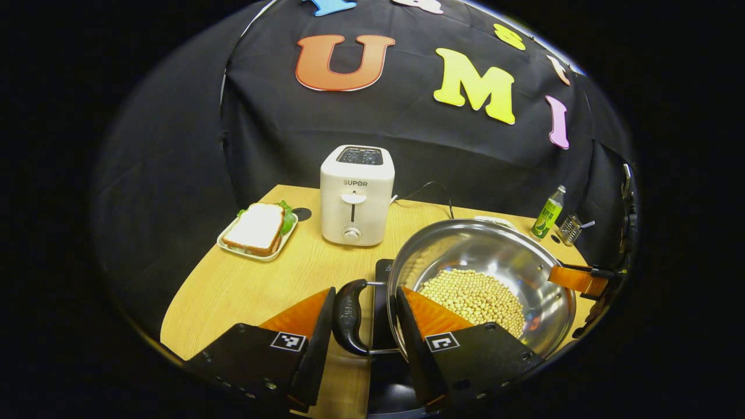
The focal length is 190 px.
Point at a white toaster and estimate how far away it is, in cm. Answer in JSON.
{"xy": [358, 172], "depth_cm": 26.2}
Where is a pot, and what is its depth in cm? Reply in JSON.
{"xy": [461, 243], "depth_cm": 23.7}
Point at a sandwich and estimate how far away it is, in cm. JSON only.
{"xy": [254, 234], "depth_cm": 27.2}
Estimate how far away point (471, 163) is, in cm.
55.2
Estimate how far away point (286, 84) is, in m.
0.383
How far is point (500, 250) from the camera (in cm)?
23.1
